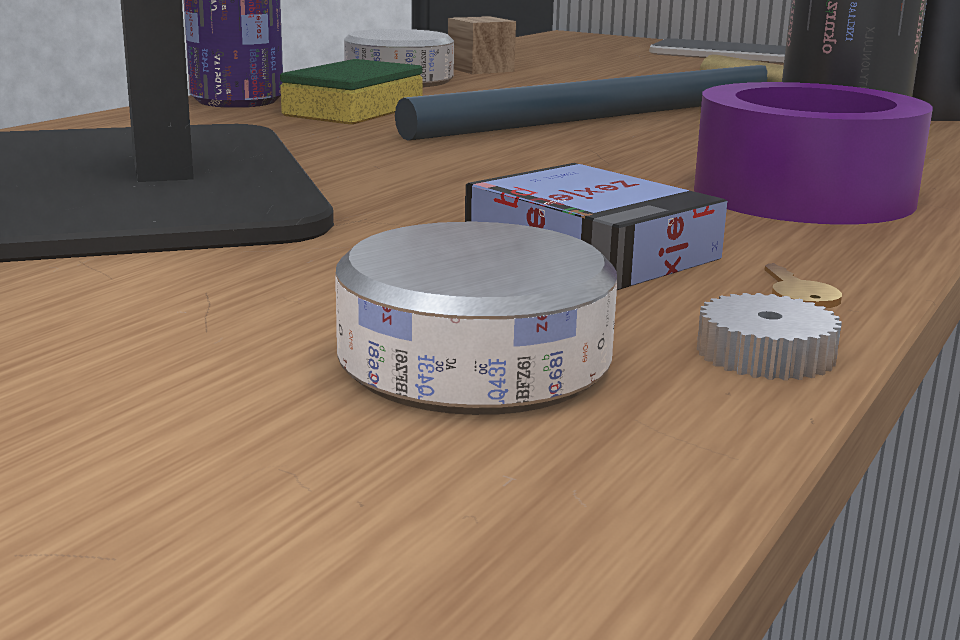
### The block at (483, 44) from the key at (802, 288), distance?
56.4 cm

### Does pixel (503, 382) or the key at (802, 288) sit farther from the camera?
the key at (802, 288)

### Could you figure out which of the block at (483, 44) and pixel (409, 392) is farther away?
the block at (483, 44)

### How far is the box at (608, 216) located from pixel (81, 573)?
24.7 cm

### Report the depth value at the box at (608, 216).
43.1 cm

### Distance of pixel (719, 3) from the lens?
118.2 cm

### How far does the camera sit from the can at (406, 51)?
85.3 cm

